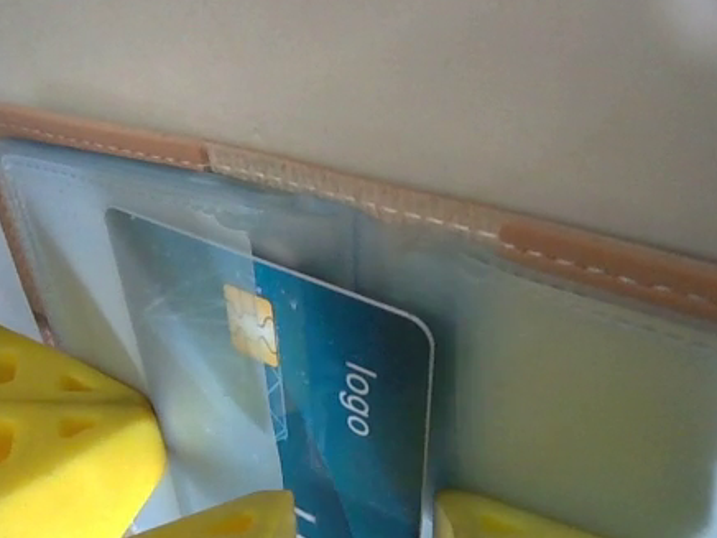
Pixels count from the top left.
(1) Estimate the distance between the camera and the spot at pixel column 153, row 507.
Options: 20 cm | 10 cm | 14 cm
Solution: 14 cm
(2) Kindly provide the distance between the spot at pixel column 407, row 9 and the spot at pixel column 28, row 477.
Options: 8 cm | 11 cm
Solution: 8 cm
(3) From the camera, how far is the spot at pixel column 591, row 298?
Options: 4 cm | 6 cm | 11 cm
Solution: 6 cm
(4) Estimate the camera's range to the spot at pixel column 407, row 9.
Options: 1 cm | 6 cm | 2 cm | 3 cm
Solution: 6 cm
(5) Estimate the camera's range to the spot at pixel column 716, row 199.
Options: 11 cm | 8 cm | 4 cm | 5 cm
Solution: 5 cm
(6) Tell me if the spot at pixel column 28, row 477 is farther away than the spot at pixel column 472, row 46.
Options: Yes | No
Solution: Yes
(7) Find the depth of the spot at pixel column 587, row 486.
Options: 12 cm | 7 cm | 4 cm | 21 cm
Solution: 7 cm
